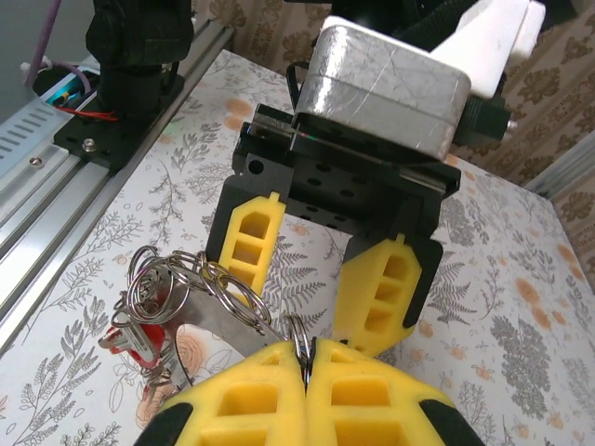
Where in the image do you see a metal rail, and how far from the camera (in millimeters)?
(56,186), 342 millimeters

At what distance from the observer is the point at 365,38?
0.089 m

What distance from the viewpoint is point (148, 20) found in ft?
1.081

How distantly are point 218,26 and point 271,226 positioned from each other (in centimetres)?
63.2

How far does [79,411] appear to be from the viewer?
248mm

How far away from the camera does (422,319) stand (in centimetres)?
41.6

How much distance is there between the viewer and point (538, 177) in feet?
2.593

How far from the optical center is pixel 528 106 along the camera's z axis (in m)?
0.689

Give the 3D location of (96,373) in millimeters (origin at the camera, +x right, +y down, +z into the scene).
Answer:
(-150, 111, 264)

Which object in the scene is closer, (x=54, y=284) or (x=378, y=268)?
(x=378, y=268)

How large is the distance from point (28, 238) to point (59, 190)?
2.34 inches

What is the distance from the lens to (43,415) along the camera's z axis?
0.784 feet

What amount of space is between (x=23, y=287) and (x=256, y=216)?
0.247 metres

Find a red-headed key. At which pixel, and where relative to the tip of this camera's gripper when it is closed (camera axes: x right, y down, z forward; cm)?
(140, 339), offset (-6.7, 1.3, 5.6)

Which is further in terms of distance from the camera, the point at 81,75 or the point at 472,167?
the point at 472,167

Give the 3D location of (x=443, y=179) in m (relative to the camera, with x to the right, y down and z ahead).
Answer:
(0.064, -0.019, 0.161)

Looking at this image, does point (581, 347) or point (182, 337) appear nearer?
point (182, 337)

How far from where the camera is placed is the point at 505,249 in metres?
0.568

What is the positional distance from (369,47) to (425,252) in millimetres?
89
